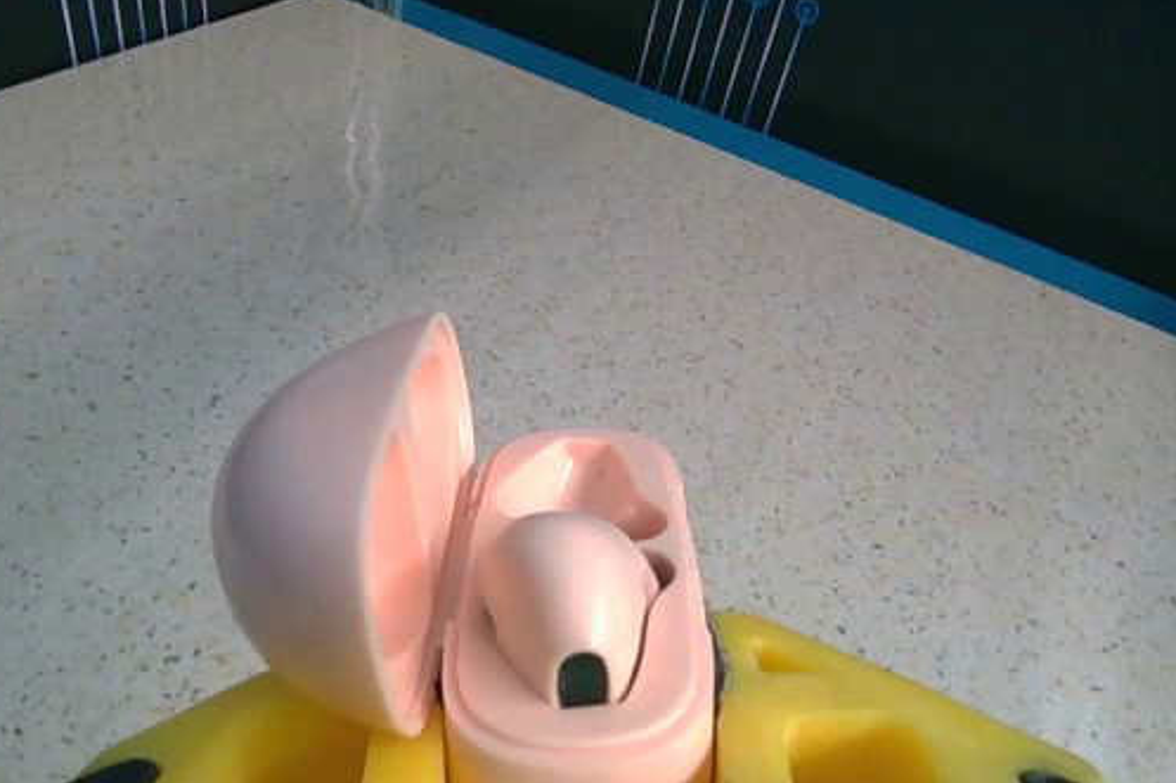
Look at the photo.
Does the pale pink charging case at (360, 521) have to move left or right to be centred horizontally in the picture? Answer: right
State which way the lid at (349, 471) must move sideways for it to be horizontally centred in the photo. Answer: right
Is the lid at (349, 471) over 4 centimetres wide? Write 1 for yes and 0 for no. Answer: 0
